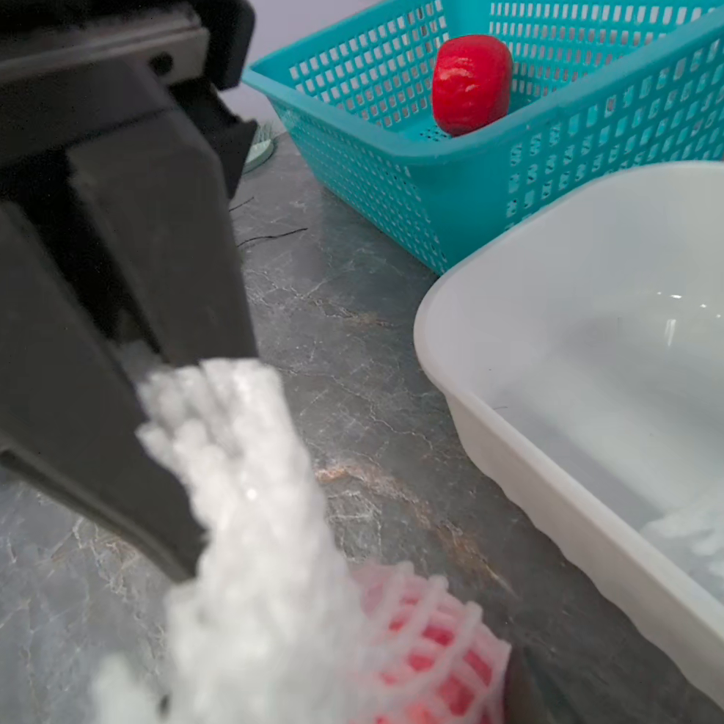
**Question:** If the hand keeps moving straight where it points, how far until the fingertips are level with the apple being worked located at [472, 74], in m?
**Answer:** 0.403m

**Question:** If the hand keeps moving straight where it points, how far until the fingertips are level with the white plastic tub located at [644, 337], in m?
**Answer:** 0.163m

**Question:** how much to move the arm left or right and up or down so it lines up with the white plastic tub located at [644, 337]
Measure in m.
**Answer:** Right 0.134m, up 0.004m

